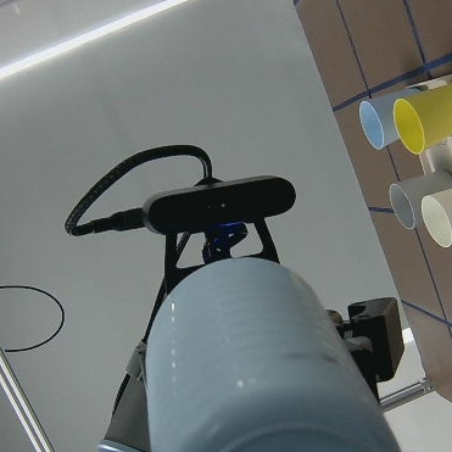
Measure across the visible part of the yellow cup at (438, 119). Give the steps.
True size ≈ 6.5 cm
Edge pixels: (422, 92), (447, 135)
Size in pixels = sqrt((447 - 422)^2 + (135 - 92)^2) = 50 px
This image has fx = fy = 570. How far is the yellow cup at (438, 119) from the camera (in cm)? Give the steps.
Distance from the camera = focal length * true size / size in pixels = 570 * 6.5 / 50 = 74.1 cm
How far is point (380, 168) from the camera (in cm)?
114.6
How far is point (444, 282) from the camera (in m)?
1.080
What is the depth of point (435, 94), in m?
0.735
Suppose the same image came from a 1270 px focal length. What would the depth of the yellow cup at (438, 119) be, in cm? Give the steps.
Distance from the camera = focal length * true size / size in pixels = 1270 * 6.5 / 50 = 165.1 cm
